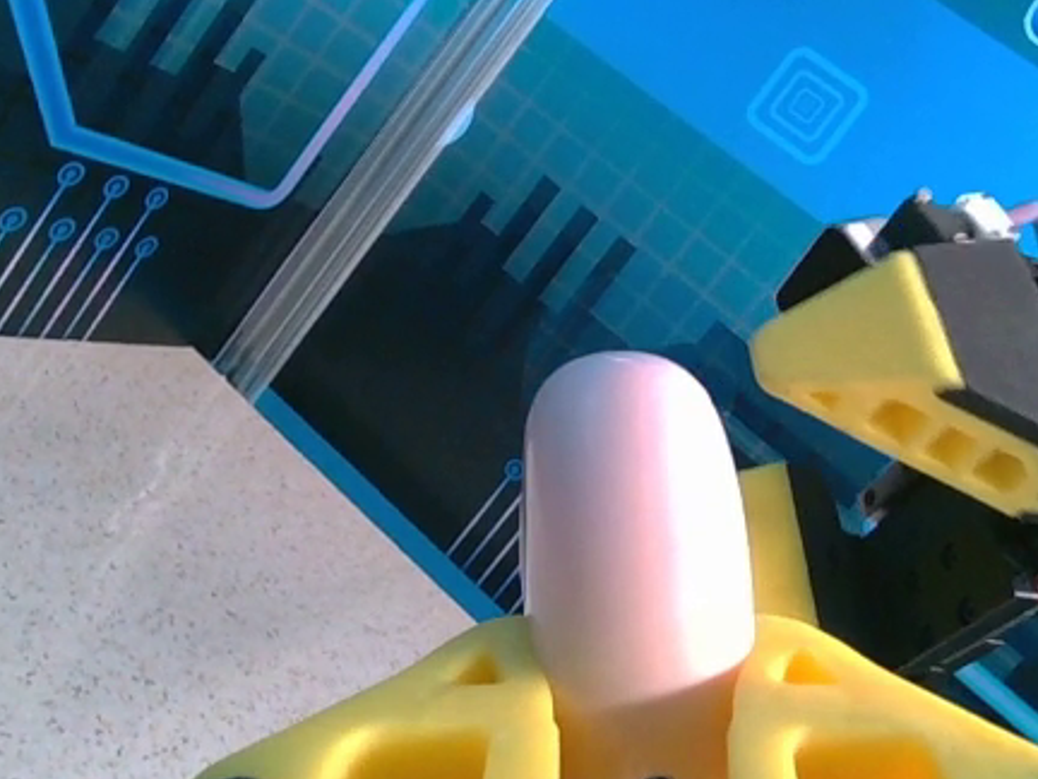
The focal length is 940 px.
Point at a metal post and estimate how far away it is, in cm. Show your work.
Position in the image: (510, 8)
Opposite edges: (440, 47), (488, 83)
Size in pixels = √((488 − 440)² + (83 − 47)²) = 60 px
True size ≈ 5.0 cm
Depth = focal length × true size ÷ size in pixels = 940 × 5.0 ÷ 60 = 78.3 cm
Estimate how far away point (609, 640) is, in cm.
7.7
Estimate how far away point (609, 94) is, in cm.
78.8
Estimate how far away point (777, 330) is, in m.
0.194
